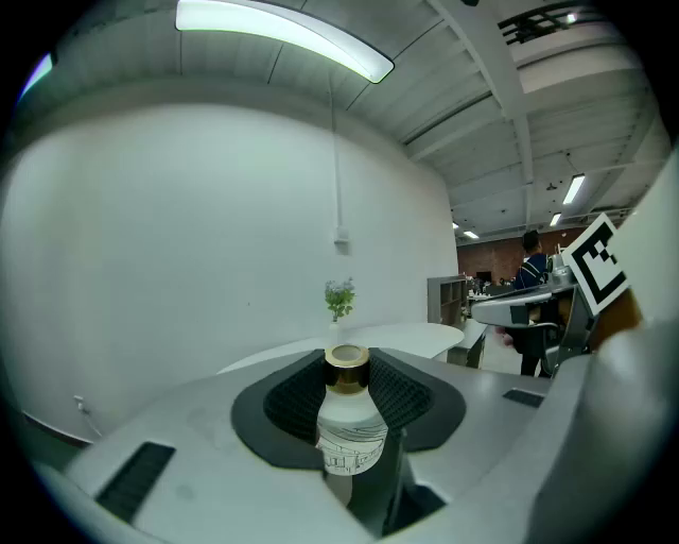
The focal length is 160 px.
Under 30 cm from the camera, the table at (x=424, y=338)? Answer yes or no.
No.
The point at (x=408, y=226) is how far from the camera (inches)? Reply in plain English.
From the viewpoint of this photo, the point at (x=408, y=226) is 51.2 in away.
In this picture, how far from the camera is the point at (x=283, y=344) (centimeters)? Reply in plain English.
Looking through the camera, the point at (x=283, y=344) is about 72.5 cm away.
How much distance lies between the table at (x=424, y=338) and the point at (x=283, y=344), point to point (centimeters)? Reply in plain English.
The vector from the table at (x=424, y=338) to the point at (x=283, y=344) has a length of 69.3 cm.
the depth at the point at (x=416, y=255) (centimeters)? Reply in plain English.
The point at (x=416, y=255) has a depth from the camera of 133.1 cm.
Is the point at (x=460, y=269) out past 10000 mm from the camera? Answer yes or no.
No.
